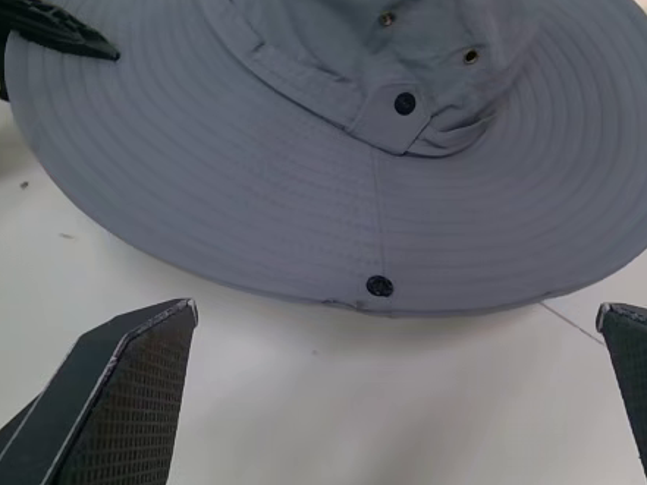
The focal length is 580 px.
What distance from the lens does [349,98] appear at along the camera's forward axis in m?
0.213

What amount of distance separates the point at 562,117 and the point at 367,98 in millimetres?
83

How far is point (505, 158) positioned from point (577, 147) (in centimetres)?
3.0

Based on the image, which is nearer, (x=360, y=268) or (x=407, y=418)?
(x=360, y=268)

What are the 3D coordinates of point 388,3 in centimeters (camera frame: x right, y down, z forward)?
(2.1, -7.7, 19.1)

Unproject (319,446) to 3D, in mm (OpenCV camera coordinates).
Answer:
(-2, 89, 247)

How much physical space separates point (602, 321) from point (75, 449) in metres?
0.087

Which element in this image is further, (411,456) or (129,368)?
(411,456)

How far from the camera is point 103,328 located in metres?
0.079

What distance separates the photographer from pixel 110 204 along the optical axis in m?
0.188

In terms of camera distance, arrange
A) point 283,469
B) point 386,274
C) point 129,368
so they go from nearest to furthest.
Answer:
1. point 129,368
2. point 386,274
3. point 283,469

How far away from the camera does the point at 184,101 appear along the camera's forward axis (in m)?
0.216

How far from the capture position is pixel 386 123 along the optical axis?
213 millimetres

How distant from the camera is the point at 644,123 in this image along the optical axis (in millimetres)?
232

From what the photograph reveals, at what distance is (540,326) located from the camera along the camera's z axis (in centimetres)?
28.9

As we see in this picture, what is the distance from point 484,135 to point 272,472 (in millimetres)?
162

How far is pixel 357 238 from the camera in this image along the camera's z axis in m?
0.192

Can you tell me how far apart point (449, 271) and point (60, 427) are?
14.7 cm

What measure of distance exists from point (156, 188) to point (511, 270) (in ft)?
0.397

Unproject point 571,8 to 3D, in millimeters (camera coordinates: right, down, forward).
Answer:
(109, -103, 261)

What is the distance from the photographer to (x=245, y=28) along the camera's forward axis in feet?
0.726

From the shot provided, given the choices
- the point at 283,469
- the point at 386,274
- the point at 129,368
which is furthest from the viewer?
the point at 283,469
